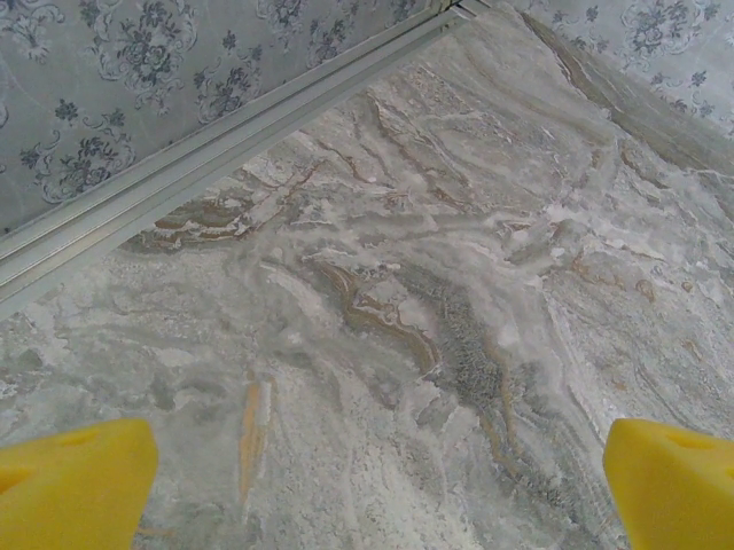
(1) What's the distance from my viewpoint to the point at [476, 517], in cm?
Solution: Approximately 19.3 cm
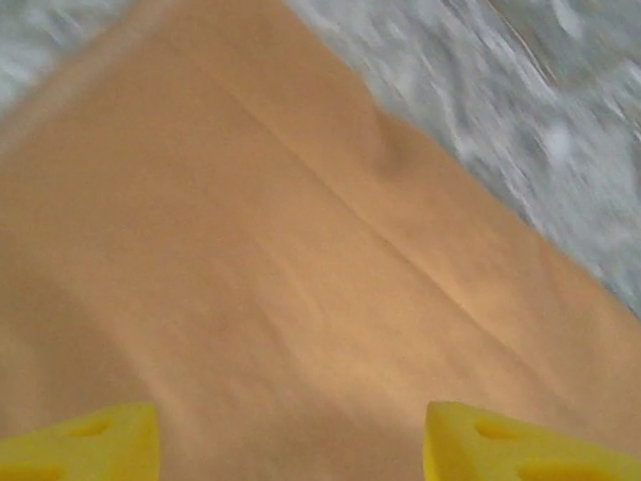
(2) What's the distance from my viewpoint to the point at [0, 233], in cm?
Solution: Approximately 20.5 cm
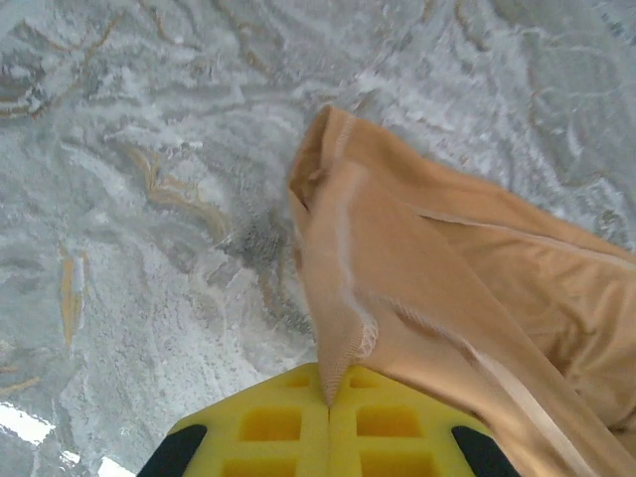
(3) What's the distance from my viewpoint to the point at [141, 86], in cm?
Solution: Approximately 22.7 cm
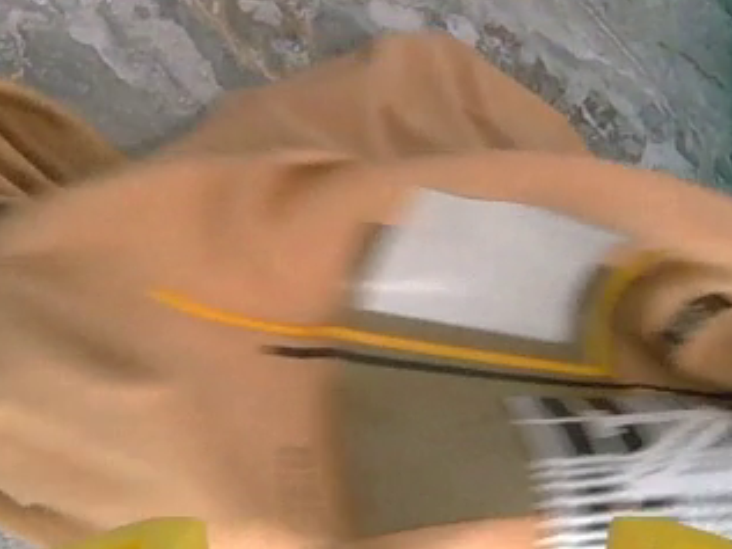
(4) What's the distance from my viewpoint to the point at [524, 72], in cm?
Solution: Approximately 37.6 cm
